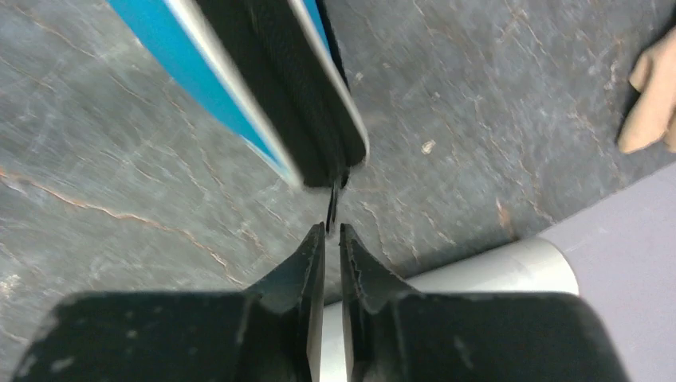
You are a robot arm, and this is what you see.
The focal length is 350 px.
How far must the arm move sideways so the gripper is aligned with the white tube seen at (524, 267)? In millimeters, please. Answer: I'd say 151 mm right.
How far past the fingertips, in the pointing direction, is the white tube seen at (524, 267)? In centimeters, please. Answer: 4 cm in the pointing direction.
